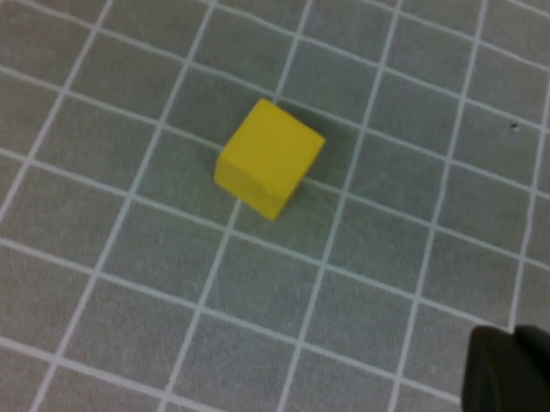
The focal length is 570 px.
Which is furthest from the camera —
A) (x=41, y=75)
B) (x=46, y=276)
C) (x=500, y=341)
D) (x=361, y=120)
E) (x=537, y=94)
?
(x=537, y=94)

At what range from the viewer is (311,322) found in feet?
0.837

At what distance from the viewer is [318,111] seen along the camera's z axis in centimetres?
28.9

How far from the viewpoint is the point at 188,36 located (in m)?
0.289

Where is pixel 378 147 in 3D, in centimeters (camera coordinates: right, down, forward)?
(5.2, -3.0, 28.9)

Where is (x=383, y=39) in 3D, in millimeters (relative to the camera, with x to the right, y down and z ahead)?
(59, -90, 310)

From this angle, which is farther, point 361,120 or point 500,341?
point 361,120

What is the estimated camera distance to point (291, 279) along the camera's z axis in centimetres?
26.0

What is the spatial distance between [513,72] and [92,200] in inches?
9.23

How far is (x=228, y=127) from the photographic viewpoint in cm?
27.7

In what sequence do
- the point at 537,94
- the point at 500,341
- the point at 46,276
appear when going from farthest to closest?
1. the point at 537,94
2. the point at 46,276
3. the point at 500,341

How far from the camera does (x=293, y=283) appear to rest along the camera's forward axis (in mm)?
259

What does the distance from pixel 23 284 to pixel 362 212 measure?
154 millimetres

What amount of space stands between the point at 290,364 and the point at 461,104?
165 millimetres

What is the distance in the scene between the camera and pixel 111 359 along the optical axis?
0.236 m

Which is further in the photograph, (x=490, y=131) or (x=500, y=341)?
(x=490, y=131)

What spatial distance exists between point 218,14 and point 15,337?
0.595 ft

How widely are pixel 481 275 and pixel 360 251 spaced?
0.061 m

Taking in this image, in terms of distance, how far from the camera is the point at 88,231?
25.0cm

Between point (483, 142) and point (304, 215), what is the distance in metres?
0.108

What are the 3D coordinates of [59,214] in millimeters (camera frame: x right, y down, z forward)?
(-94, 4, 250)

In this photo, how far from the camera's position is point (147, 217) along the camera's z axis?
0.257m

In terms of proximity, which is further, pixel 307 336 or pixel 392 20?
pixel 392 20
